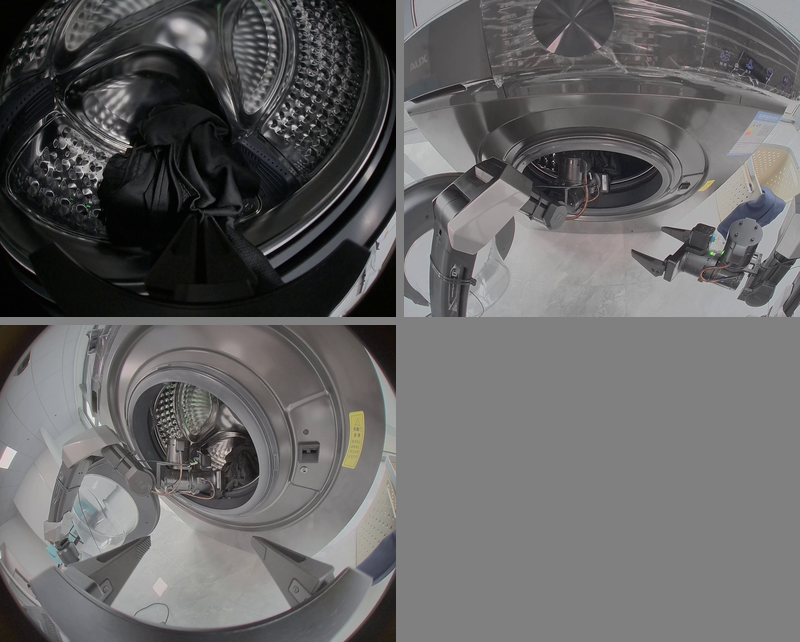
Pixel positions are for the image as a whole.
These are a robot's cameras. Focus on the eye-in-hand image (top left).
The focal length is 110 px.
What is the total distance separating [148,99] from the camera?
160 millimetres

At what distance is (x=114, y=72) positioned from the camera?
4.28 inches

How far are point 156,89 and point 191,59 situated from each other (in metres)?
0.072

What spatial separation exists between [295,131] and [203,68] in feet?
0.901

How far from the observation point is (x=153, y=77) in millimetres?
134

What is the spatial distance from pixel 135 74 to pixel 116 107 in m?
0.066

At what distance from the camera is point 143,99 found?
0.514ft

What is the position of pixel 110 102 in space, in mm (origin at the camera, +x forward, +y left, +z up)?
(138, 147, 94)

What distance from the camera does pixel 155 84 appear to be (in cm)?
14.4

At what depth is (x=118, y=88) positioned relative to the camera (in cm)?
12.9

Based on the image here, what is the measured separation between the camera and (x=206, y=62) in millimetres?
122

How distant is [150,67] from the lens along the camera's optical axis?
0.119m

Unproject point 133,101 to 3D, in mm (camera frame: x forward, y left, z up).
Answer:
(154, 109, 97)
